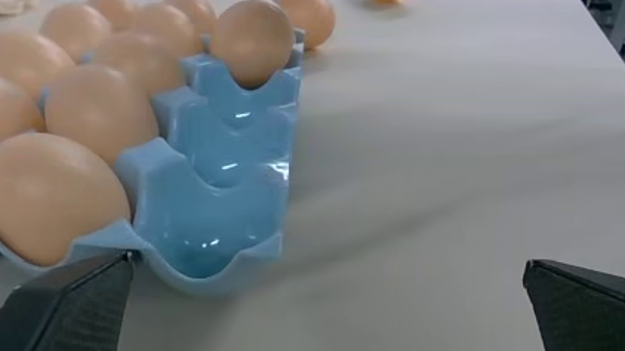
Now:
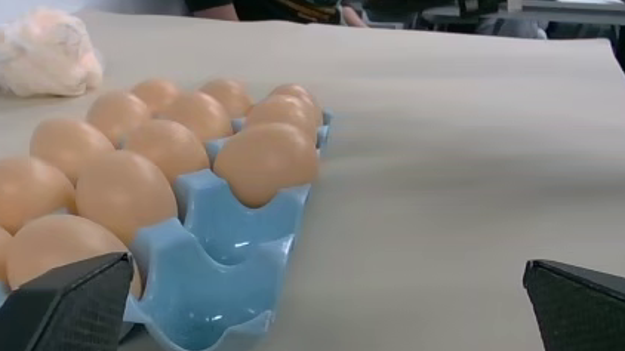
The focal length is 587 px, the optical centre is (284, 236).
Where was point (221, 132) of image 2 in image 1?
[191, 49]
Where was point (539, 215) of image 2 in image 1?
[521, 136]
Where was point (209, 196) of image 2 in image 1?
[192, 114]
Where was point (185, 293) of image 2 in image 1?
[179, 219]
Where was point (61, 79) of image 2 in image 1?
out of view
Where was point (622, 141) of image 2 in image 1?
[590, 64]
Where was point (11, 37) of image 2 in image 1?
out of view
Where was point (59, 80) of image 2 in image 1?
out of view
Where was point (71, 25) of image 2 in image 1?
out of view
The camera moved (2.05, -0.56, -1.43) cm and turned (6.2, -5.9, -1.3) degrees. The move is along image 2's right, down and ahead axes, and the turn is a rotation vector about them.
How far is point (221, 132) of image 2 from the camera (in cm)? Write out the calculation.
Match in image 1: (191, 49)
Lens distortion: small
Corrected for the turn = (191, 49) rotated by (-6.2, 5.9, 1.3) degrees = (257, 117)
Parallax in x = 257 - 221 = 36 px
Pixels from centre = 257 - 284 = -27 px
Depth = (focal length × move right - pixels from centre × move ahead) / parallax = (587 × 2.05 - (-27) × (-1.43)) / 36 = (1203.35 - 38.61) / 36 = 1164.74 / 36 = 32.4 cm
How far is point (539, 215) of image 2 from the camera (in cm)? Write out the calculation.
Match in image 1: (521, 136)
Lens distortion: small
Corrected for the turn = (521, 136) rotated by (-6.2, 5.9, 1.3) degrees = (593, 203)
Parallax in x = 593 - 539 = 54 px
Pixels from centre = 593 - 284 = 309 px
Depth = (focal length × move right - pixels from centre × move ahead) / parallax = (587 × 2.05 - 309 × (-1.43)) / 54 = (1203.35 - (-441.87)) / 54 = 1645.22 / 54 = 30.5 cm
